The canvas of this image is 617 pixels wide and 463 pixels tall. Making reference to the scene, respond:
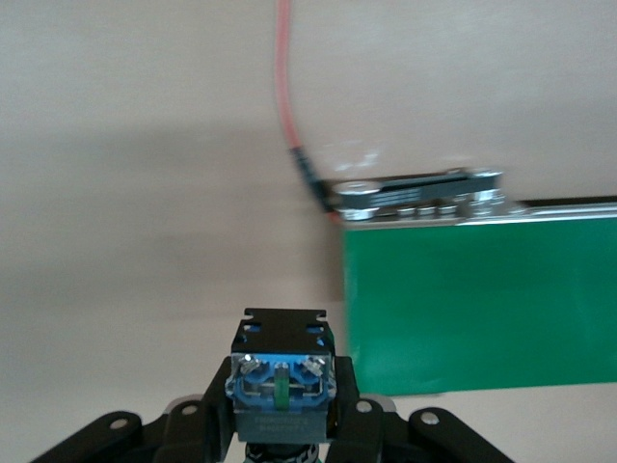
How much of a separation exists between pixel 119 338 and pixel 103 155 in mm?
179

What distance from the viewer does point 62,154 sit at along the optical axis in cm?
29.6

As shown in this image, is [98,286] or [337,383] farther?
[98,286]

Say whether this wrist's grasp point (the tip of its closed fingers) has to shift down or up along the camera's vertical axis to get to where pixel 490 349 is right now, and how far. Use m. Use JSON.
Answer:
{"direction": "down", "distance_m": 0.028}

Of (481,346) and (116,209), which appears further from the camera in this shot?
(116,209)

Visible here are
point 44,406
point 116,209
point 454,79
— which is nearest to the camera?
point 454,79

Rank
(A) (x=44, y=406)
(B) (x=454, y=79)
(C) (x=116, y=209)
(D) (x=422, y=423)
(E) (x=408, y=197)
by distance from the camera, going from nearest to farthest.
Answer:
1. (D) (x=422, y=423)
2. (E) (x=408, y=197)
3. (B) (x=454, y=79)
4. (C) (x=116, y=209)
5. (A) (x=44, y=406)

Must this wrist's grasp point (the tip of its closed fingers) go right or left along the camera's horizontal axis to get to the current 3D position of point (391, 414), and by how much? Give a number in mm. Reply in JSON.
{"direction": "right", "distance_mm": 36}

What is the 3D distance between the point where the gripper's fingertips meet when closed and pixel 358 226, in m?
0.120

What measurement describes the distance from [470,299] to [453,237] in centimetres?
5.4

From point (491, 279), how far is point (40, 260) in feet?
1.238

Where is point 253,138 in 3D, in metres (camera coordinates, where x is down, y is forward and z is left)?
(-0.077, 0.296, 0.046)

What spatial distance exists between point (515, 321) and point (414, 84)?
0.648 ft

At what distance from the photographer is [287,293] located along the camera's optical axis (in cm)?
35.0

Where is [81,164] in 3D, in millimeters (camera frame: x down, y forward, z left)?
(-58, 299, 186)

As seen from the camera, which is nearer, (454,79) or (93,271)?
(454,79)

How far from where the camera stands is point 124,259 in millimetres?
332

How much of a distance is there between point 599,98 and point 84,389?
544 millimetres

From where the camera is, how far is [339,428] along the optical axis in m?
0.104

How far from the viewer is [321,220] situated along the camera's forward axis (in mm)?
324

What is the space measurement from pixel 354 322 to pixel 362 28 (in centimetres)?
21.7

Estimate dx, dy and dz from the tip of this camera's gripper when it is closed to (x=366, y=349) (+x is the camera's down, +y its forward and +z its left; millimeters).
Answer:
(28, 130, -54)

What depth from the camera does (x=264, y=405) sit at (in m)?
0.125

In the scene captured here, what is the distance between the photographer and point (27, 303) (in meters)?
0.346

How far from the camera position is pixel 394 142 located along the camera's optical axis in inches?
11.81

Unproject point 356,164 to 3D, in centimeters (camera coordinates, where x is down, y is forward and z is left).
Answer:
(-5.8, 30.6, -3.6)

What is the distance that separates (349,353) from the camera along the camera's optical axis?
298 mm
